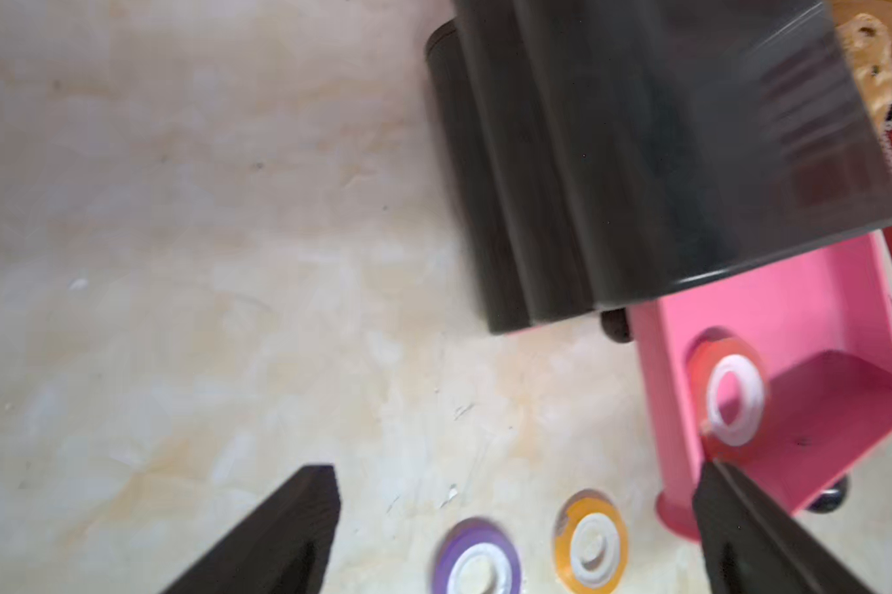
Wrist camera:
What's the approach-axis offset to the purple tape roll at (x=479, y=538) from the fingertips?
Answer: Approximately 9.6 cm.
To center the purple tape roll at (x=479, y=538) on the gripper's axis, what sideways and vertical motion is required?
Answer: Go 2.0 cm left and 18.0 cm down.
